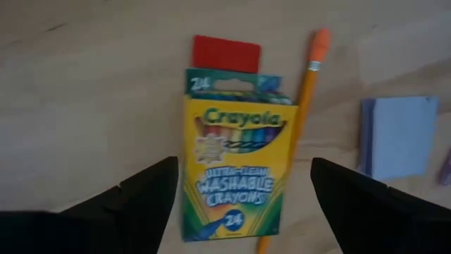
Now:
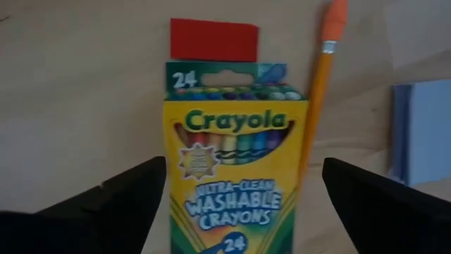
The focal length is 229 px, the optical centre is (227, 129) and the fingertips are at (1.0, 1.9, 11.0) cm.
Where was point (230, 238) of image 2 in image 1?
[230, 214]
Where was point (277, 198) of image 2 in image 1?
[269, 183]
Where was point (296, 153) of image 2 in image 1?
[286, 147]
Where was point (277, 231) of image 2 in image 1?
[267, 210]
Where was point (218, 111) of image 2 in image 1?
[229, 109]
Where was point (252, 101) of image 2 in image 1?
[256, 103]
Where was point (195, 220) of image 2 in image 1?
[203, 198]
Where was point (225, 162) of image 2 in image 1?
[231, 151]
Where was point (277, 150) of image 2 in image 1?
[272, 143]
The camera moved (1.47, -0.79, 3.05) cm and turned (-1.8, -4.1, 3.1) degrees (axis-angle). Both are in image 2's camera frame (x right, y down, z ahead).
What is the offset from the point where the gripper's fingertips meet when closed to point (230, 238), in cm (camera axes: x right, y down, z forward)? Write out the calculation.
Match in image 1: (230, 214)
Lens distortion: small
With the camera's turn undone = (230, 214) rotated by (1.8, 4.1, -3.1) degrees = (251, 206)
Disparity in y = 206 − 238 = -32 px
Pixels from centre = 206 − 129 = 77 px
Depth = (focal length × move down − pixels from centre × move ahead) / disparity = (229 × (-0.79) − 77 × 3.05) / (-32) = (-180.91 − 234.85) / (-32) = -415.76 / (-32) = 13.0 cm
Right of the camera = (x − centre x) × depth / focal length = (230 − 227) × 13.0 / 229 = 0.2 cm
Down from the camera = (y − centre y) × depth / focal length = (238 − 129) × 13.0 / 229 = 6.2 cm
Offset = (right, down, depth) − fingertips = (0.2, 6.2, 13.0) − (1.0, 1.9, 11.0) = (-0.8, 4.3, 2.0) cm
Between the fingers? no
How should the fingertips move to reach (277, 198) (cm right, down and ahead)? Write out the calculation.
Match in image 1: (269, 183)
Lens distortion: small
With the camera's turn undone = (269, 183) rotated by (1.8, 4.1, -3.1) degrees = (289, 173)
Disparity in y = 173 − 198 = -25 px
Pixels from centre = 173 − 129 = 44 px
Depth = (focal length × move down − pixels from centre × move ahead) / disparity = (229 × (-0.79) − 44 × 3.05) / (-25) = (-180.91 − 134.2) / (-25) = -315.11 / (-25) = 12.6 cm
Right of the camera = (x − centre x) × depth / focal length = (277 − 227) × 12.6 / 229 = 2.8 cm
Down from the camera = (y − centre y) × depth / focal length = (198 − 129) × 12.6 / 229 = 3.8 cm
Offset = (right, down, depth) − fingertips = (2.8, 3.8, 12.6) − (1.0, 1.9, 11.0) = (1.8, 1.9, 1.6) cm
Between the fingers? no
